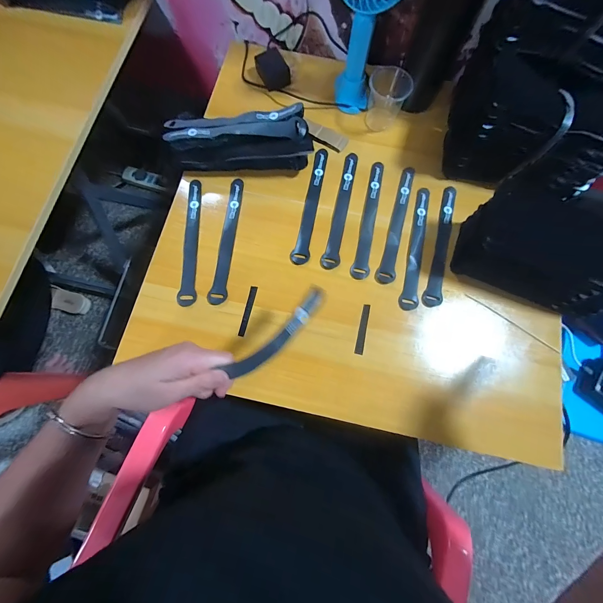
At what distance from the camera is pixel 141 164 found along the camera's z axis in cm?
104.0

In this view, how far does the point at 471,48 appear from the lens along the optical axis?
0.495m

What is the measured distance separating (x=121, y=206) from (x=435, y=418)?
1.212 meters

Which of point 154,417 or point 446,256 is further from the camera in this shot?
point 446,256

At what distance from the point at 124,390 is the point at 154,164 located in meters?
1.098

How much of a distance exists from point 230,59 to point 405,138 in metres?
0.361

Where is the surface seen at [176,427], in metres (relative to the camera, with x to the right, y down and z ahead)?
(-0.186, 0.187, 0.412)

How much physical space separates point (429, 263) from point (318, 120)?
0.315 metres

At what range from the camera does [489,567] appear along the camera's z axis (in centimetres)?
83.9

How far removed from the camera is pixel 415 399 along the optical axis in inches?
14.81

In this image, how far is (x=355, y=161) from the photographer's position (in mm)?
467

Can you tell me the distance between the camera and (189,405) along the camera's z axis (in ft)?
1.419

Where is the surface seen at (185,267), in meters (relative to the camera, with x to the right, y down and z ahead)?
(-0.171, -0.050, 0.408)

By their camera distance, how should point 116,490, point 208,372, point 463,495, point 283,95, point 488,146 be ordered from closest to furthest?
point 208,372 → point 116,490 → point 488,146 → point 283,95 → point 463,495

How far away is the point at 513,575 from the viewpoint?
0.831 meters

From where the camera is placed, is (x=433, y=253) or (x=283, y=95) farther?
(x=283, y=95)

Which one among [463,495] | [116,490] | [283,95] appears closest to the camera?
[116,490]

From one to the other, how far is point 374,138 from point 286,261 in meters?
0.279

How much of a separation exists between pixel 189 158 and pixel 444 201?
40.5cm

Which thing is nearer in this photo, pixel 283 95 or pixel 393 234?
pixel 393 234

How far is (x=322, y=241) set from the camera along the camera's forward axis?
0.423 meters

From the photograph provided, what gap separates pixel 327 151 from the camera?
0.471 meters

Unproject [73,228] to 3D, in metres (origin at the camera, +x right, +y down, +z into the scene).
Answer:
(-0.805, -0.259, 0.980)
